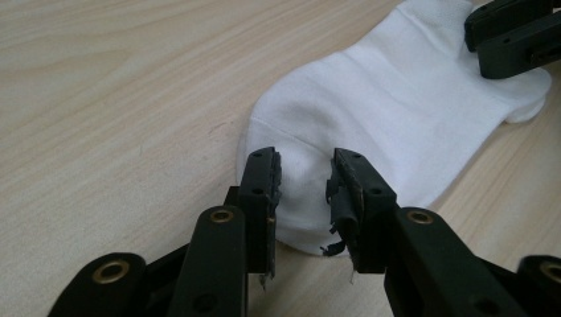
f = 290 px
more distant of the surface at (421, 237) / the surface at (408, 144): The surface at (408, 144)
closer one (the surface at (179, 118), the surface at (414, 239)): The surface at (414, 239)
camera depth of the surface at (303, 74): 4.9 inches
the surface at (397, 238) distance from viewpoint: 2.6 inches
